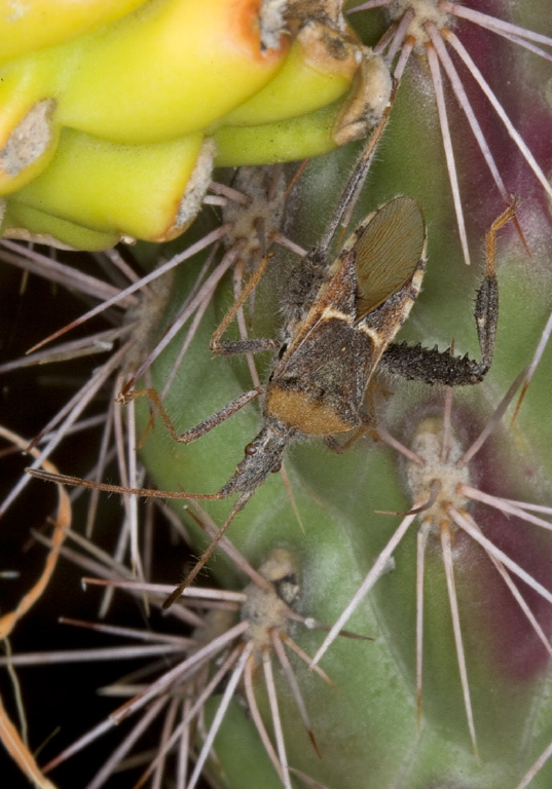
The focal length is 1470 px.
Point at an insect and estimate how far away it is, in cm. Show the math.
Location: (336, 344)
Edge pixels: (168, 603), (513, 204)
Size in pixels = √((513 - 168)² + (603 - 204)²) = 527 px
Real size ≈ 3.0 cm
Depth = focal length × real size / size in pixels = 1470 × 3.0 / 527 = 8.4 cm
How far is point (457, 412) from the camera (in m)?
0.082
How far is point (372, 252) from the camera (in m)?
0.083
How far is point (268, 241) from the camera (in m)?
0.083
